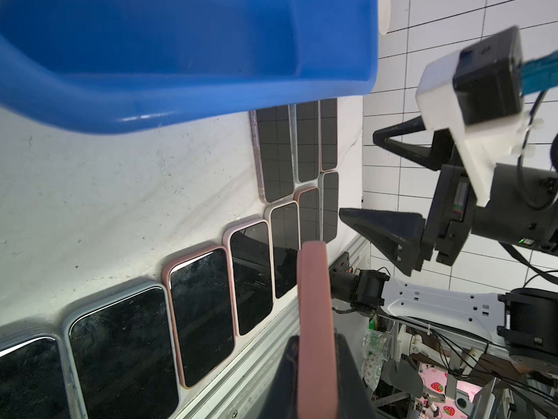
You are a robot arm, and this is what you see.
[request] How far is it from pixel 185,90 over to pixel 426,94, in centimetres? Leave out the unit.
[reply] 12.2
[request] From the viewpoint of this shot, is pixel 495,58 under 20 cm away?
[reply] Yes.
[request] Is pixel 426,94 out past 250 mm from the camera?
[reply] No.
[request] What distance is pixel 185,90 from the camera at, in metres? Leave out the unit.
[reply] 0.126
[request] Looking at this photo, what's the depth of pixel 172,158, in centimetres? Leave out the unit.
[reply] 25.7
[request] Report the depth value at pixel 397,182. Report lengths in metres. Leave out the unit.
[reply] 0.665
